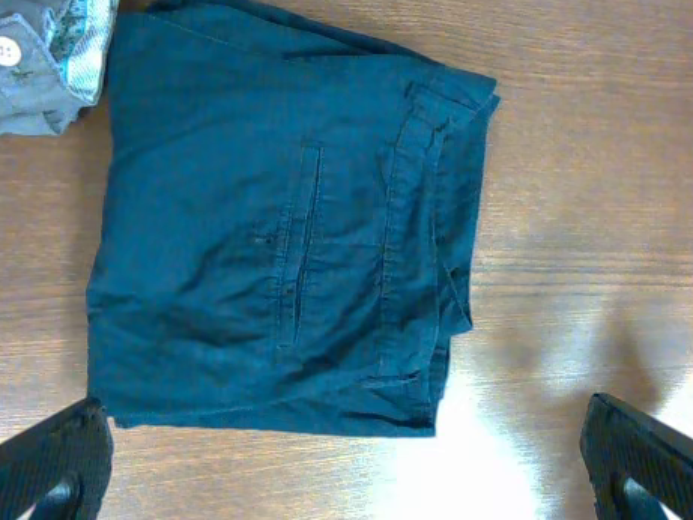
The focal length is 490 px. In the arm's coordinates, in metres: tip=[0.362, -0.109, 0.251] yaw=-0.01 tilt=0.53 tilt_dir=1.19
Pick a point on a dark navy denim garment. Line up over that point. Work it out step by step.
Dark navy denim garment: pixel (280, 284)
Going straight down, the gripper lands at: (274, 313)
Error right in the image ≈ 0.004 m
Error up in the image ≈ 0.019 m
Image right, in the arm's axes = (cos(yaw), sin(yaw)) = (cos(-0.01), sin(-0.01)) = (1.000, -0.010)
Image up, in the arm's axes = (-sin(yaw), cos(yaw)) = (0.010, 1.000)
Move = error right × image right + error up × image up = 0.004 × (1.000, -0.010) + 0.019 × (0.010, 1.000) = (0.004, 0.019) m
Target = tip + move = (0.362, -0.109) + (0.004, 0.019) = (0.366, -0.090) m
Distance to move = √(0.004² + 0.019²) = 0.019 m
Lined up already (within 0.02 m)? 0.019 < 0.02, so yes
